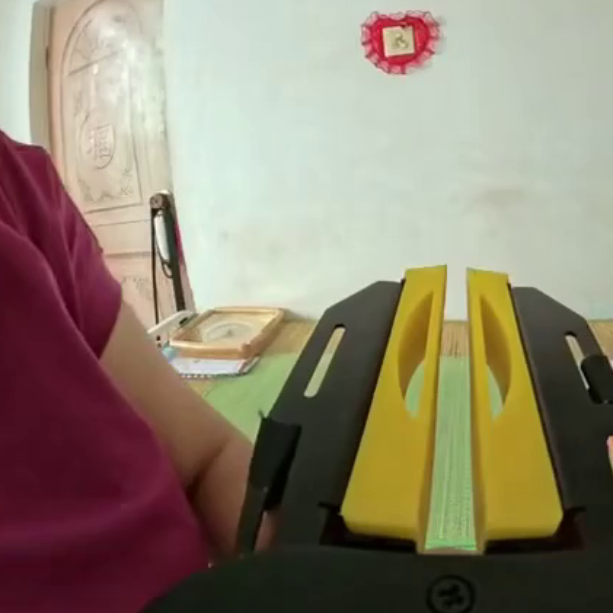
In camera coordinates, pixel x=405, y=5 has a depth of 1250 millimetres.
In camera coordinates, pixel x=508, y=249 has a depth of 1392 millimetres.
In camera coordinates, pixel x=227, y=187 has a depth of 1740 millimetres.
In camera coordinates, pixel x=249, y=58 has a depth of 1537 millimetres.
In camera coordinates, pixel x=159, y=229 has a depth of 1925 millimetres.
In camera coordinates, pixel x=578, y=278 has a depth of 1320 millimetres.
